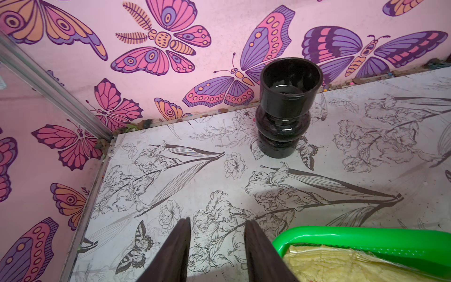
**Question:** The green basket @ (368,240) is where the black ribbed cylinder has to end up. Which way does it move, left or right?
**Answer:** right

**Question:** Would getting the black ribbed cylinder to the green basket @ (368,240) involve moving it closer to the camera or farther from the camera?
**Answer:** closer

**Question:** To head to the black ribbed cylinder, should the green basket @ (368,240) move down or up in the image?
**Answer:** up

